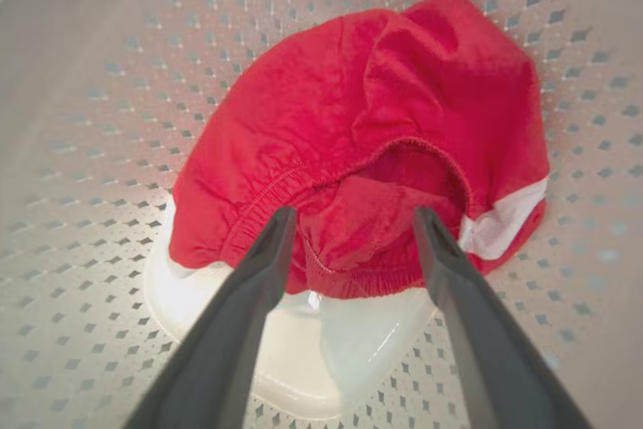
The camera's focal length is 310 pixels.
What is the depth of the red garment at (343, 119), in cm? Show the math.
Actual span ~ 15.2 cm
Opposite edges: (322, 24), (382, 294)
Span in the image = sqrt((382 - 322)**2 + (294 - 24)**2) = 277 px
Distance = focal length * actual span / span in the image = 310 * 15.2 / 277 = 17.0 cm
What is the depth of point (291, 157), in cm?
17.1
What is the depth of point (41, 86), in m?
0.110
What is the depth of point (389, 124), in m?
0.163
